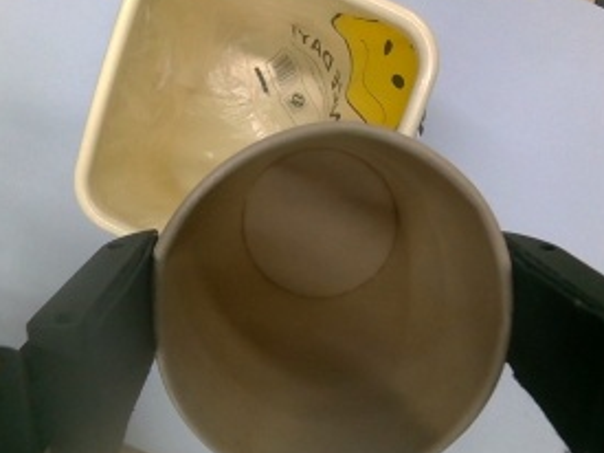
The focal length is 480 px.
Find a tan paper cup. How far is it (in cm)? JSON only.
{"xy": [334, 269], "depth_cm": 16.3}
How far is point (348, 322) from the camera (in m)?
0.14
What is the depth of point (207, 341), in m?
0.10
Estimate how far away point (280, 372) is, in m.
0.11
